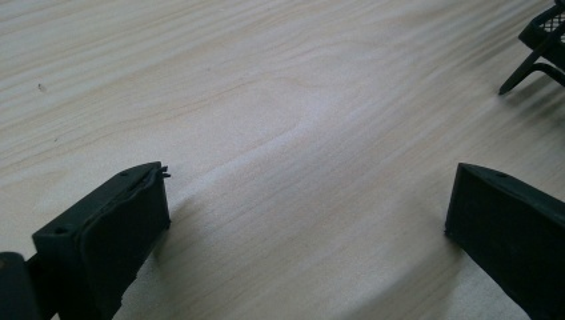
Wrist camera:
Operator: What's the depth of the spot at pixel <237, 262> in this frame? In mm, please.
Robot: 97 millimeters or so.
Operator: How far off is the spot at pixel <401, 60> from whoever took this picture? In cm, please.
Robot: Roughly 13.1 centimeters from the viewpoint.
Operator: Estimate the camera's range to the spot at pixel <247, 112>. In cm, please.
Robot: Its depth is about 12.0 centimeters.
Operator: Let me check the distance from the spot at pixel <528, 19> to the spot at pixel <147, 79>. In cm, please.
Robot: Looks like 18.5 centimeters.
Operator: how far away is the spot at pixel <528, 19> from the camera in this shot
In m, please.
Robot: 0.142 meters or so.
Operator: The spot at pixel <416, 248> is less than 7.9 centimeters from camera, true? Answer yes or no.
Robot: no
